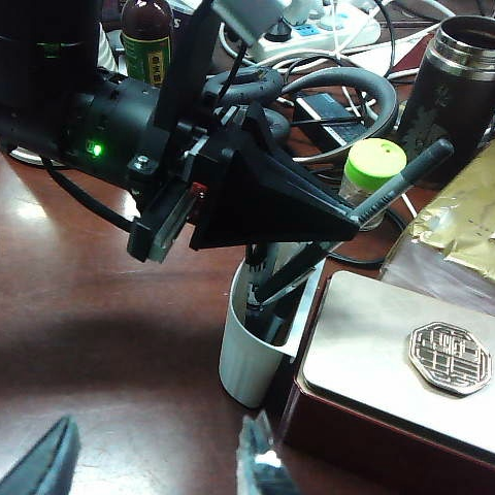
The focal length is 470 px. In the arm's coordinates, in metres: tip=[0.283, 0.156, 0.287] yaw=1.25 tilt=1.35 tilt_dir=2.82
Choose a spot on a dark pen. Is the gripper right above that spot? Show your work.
Dark pen: at (399, 179)
Spot straight below the gripper: below the picture
Offset right in the picture ≈ 0.103 m
Offset up in the picture ≈ 0.147 m
Picture right, in the arm's axes = (cos(yaw), sin(yaw)) = (cos(1.25), sin(1.25)) = (0.315, 0.949)
Picture up, in the arm's axes = (-sin(yaw), cos(yaw)) = (-0.949, 0.315)
Move = offset right × picture right + offset up × picture up = 0.103 × (0.315, 0.949) + 0.147 × (-0.949, 0.315) = (-0.107, 0.144) m
Target = tip + move = (0.283, 0.156) + (-0.107, 0.144) = (0.176, 0.300) m
Distance to move = √((-0.107)² + 0.144²) = 0.179 m
Lined up (within 0.02 m)? 0.179 ≥ 0.02, so no
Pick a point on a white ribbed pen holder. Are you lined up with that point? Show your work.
White ribbed pen holder: at (252, 357)
Spot straight below the gripper: below the picture
Offset right in the picture ≈ 0.039 m
Offset up in the picture ≈ 0.120 m
Picture right, in the arm's axes = (cos(yaw), sin(yaw)) = (cos(1.25), sin(1.25)) = (0.315, 0.949)
Picture up, in the arm's axes = (-sin(yaw), cos(yaw)) = (-0.949, 0.315)
Move = offset right × picture right + offset up × picture up = 0.039 × (0.315, 0.949) + 0.120 × (-0.949, 0.315) = (-0.102, 0.075) m
Target = tip + move = (0.283, 0.156) + (-0.102, 0.075) = (0.181, 0.231) m
Distance to move = √((-0.102)² + 0.075²) = 0.127 m
Lined up (within 0.02 m)? 0.127 ≥ 0.02, so no
